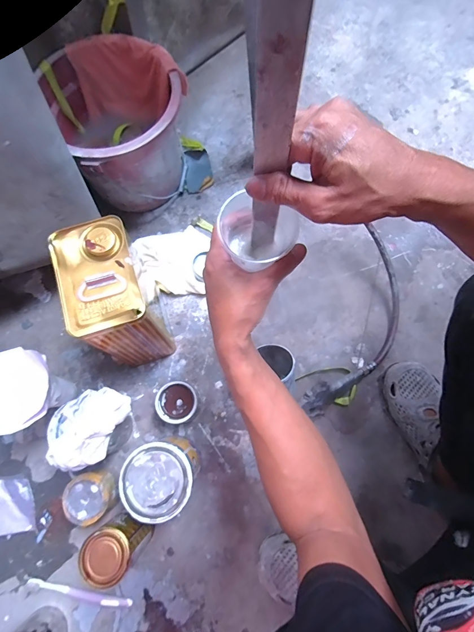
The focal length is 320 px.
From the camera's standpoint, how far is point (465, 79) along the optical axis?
877 mm

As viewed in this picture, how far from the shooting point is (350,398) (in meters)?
0.632

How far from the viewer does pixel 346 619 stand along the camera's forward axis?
216 millimetres

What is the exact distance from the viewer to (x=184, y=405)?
574 millimetres

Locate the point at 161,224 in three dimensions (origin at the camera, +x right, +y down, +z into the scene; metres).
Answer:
(-0.178, -0.216, 0.757)

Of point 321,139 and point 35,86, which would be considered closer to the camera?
point 321,139

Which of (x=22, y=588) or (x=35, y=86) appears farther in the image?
(x=22, y=588)

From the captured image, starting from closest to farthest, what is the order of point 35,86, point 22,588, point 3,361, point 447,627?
point 447,627
point 35,86
point 3,361
point 22,588

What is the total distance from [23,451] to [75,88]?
738 millimetres

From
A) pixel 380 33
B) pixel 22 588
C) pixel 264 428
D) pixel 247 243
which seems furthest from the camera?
pixel 380 33

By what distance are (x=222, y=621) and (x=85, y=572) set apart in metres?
0.261

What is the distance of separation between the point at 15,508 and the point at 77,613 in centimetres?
20.9

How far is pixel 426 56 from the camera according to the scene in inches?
35.92

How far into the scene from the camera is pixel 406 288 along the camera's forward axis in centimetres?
70.7

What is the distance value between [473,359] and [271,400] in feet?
0.721

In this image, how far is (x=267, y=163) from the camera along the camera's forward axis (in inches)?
9.25

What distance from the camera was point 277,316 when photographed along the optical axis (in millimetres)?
688

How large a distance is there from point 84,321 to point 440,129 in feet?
3.184

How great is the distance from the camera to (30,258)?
22.56 inches

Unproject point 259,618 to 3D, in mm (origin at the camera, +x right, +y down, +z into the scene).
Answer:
(38, 514, 543)

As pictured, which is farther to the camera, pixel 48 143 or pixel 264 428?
pixel 48 143

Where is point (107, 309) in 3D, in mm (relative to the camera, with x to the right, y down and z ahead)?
(-174, -9, 430)

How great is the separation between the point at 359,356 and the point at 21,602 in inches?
29.73
